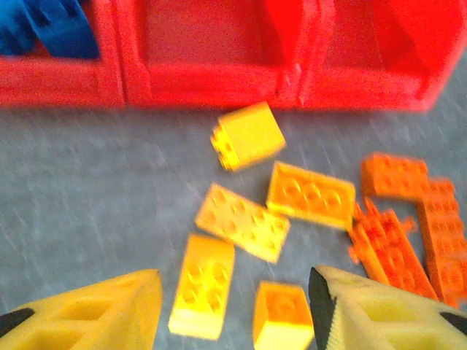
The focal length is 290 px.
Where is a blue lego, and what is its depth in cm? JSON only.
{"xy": [59, 22], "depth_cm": 18.4}
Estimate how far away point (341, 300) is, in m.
0.067
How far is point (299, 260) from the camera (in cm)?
21.7
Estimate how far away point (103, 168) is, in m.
0.207
